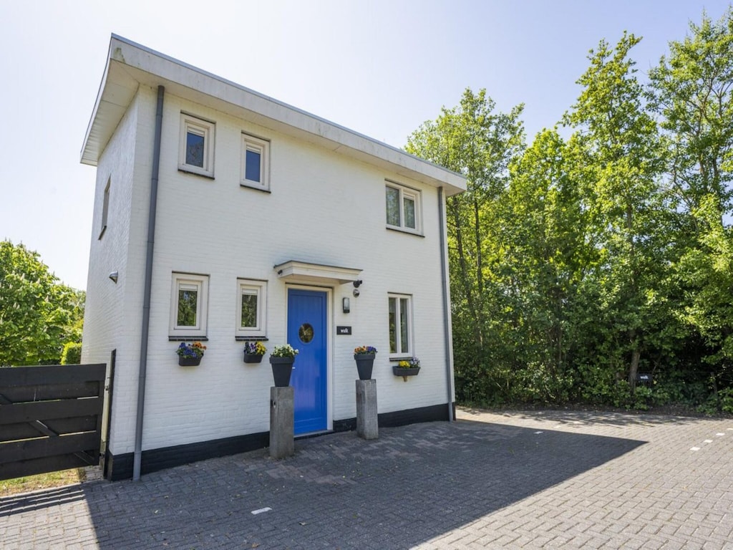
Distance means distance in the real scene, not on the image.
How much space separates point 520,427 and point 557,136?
1056 centimetres

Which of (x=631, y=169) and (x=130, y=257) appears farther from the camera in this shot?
(x=631, y=169)

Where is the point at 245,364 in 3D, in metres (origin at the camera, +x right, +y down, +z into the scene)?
(-1.87, 1.38, 6.27)

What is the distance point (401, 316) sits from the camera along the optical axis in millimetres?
8969

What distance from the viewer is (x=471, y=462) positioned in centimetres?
580

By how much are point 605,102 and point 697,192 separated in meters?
3.41

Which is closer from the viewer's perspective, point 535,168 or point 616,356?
point 616,356

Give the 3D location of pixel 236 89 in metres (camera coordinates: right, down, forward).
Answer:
(-2.10, -2.99, 6.54)

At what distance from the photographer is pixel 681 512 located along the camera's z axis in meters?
3.98

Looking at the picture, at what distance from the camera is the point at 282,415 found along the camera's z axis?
19.1ft

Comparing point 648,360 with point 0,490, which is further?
point 648,360

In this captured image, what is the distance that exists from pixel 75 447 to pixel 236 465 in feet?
6.72

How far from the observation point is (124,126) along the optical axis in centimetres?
678

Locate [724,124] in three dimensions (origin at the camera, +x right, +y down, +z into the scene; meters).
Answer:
(8.94, -3.77, 10.13)

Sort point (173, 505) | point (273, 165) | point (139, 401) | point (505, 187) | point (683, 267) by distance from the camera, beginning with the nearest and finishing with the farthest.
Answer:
point (173, 505)
point (139, 401)
point (273, 165)
point (683, 267)
point (505, 187)

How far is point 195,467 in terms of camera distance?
17.9 ft

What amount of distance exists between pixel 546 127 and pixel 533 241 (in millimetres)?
5582

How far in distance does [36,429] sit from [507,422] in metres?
8.36

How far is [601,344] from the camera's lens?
10648mm

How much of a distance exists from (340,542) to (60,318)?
15.7 meters

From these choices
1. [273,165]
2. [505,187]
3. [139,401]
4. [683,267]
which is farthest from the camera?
[505,187]

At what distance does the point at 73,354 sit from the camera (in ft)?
41.6

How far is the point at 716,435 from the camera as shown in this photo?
23.5 ft
